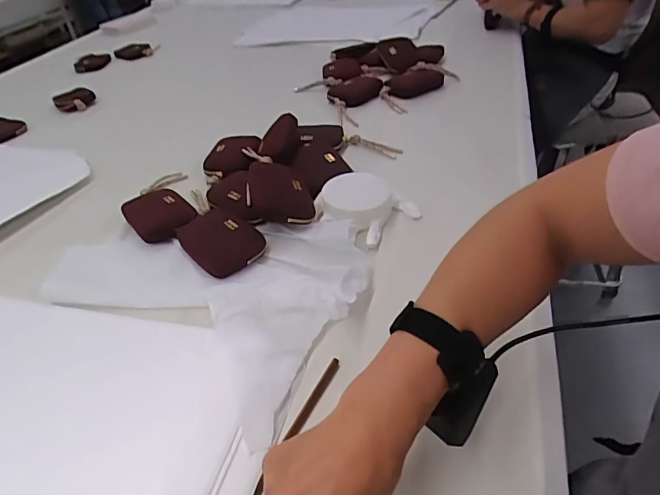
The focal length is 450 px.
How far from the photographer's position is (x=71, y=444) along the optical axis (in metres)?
0.40

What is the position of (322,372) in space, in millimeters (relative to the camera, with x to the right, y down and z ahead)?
(-8, 119, 428)

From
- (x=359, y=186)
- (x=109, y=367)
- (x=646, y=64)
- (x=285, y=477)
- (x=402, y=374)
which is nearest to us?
(x=285, y=477)

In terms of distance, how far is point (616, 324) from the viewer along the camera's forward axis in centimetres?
42.1

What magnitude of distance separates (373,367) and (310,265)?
0.22 metres

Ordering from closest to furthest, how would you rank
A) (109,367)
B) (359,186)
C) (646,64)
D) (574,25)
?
(109,367)
(359,186)
(574,25)
(646,64)

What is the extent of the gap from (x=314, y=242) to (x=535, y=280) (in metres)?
0.28

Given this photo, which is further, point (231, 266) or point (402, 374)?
point (231, 266)

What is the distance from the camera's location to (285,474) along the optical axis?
28.2 centimetres

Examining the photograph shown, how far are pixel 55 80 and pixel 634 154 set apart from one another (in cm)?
161.7

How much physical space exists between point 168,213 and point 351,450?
0.46 m

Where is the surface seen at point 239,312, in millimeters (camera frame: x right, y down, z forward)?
(-97, 69, 473)

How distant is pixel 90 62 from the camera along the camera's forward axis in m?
1.42

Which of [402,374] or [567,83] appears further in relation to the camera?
[567,83]

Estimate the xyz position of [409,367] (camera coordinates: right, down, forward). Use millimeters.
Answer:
(54, 83, 314)

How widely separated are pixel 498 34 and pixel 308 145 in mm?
712

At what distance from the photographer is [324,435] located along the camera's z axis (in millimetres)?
303

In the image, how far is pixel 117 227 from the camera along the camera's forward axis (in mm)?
654

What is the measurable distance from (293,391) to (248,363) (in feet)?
0.17

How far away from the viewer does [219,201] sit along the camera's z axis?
2.122 ft

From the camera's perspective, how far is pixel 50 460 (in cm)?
38.9

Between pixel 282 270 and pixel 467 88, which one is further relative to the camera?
pixel 467 88

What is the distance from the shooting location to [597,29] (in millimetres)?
1005
